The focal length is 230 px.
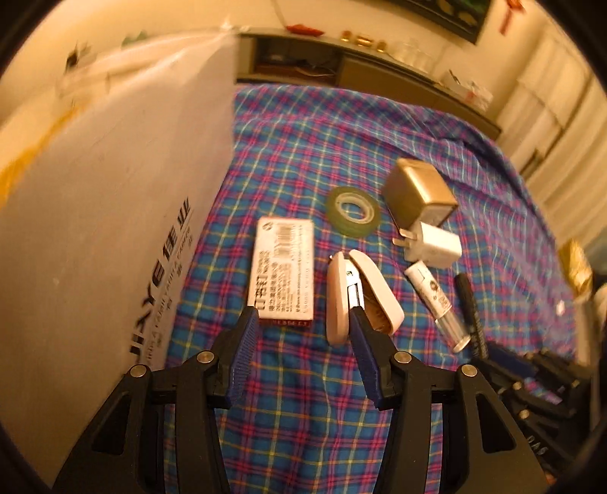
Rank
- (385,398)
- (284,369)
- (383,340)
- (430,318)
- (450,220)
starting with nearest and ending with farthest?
(385,398) < (383,340) < (284,369) < (430,318) < (450,220)

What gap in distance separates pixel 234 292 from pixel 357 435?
120mm

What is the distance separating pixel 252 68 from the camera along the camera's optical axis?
1009mm

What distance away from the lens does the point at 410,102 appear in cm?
103.5

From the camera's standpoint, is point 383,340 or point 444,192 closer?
point 383,340

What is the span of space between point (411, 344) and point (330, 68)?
1565 mm

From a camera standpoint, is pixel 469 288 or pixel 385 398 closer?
pixel 385 398

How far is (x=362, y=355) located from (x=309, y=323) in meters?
0.041

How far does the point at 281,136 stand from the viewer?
9.16 inches

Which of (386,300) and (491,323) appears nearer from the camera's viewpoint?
(386,300)

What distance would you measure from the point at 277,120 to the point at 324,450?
30.3cm

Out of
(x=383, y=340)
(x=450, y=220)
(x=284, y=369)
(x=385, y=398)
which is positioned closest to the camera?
(x=385, y=398)

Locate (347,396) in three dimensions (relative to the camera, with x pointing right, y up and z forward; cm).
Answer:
(2.9, -8.7, 12.0)

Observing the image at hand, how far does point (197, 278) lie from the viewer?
14.3 centimetres

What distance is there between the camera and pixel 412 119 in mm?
297

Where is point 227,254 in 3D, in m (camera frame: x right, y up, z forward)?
(-0.049, -0.002, 0.155)

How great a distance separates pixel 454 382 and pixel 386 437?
0.085 m

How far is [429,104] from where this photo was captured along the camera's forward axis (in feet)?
3.336

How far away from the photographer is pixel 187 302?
134 mm

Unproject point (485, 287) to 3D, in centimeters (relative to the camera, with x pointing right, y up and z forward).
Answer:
(17.8, -3.3, 17.1)

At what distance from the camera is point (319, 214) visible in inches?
7.37

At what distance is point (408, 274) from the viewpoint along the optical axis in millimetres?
167

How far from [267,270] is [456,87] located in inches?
70.54
